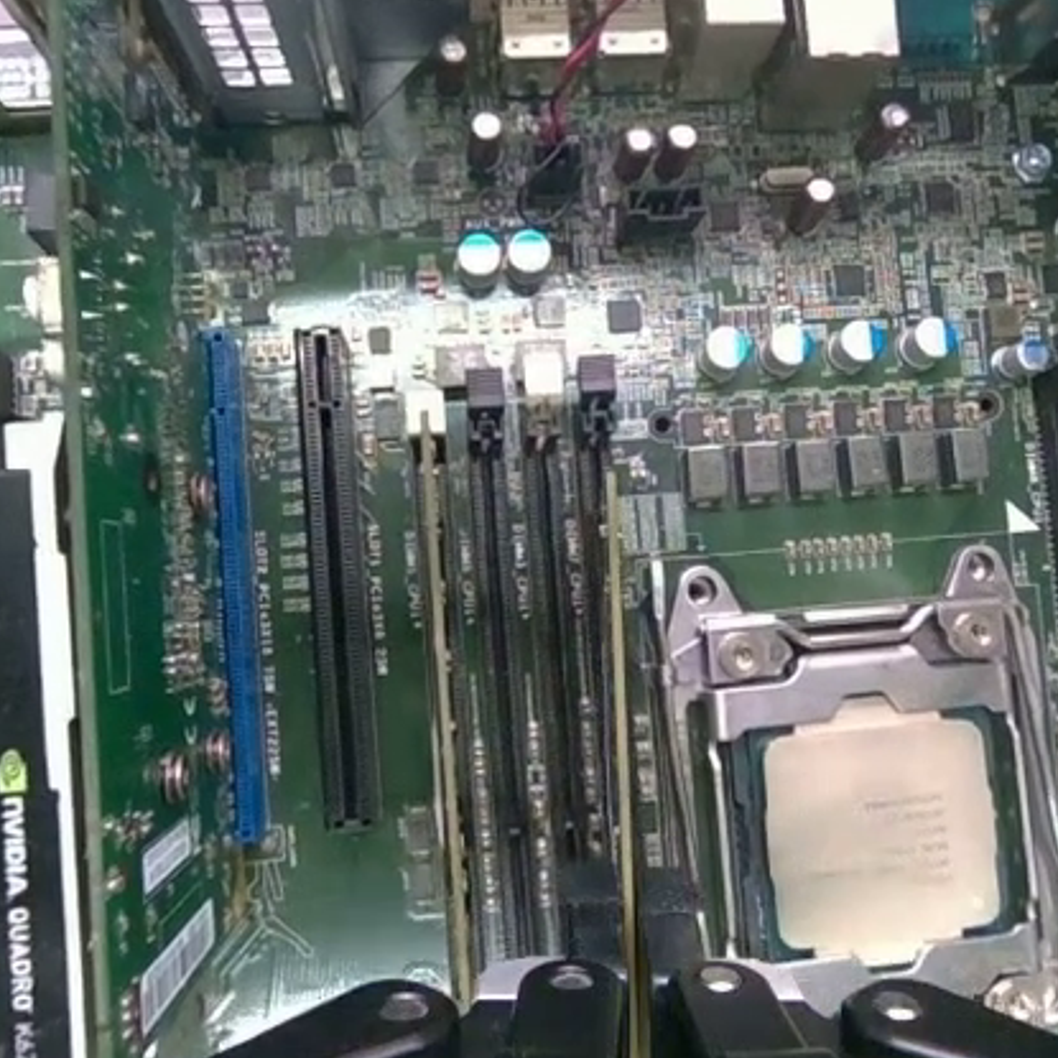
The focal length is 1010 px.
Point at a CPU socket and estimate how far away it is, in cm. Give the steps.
Position in the image: (873, 801)
Endpoints: (678, 809), (1057, 781)
Size in the image = √((1057 − 678)² + (809 − 781)²) = 380 px
Real size ≈ 7.4 cm
Distance = focal length × real size ÷ size in the image = 1010 × 7.4 ÷ 380 = 19.7 cm
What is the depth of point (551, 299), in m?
0.195
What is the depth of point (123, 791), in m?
0.122
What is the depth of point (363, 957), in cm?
18.3
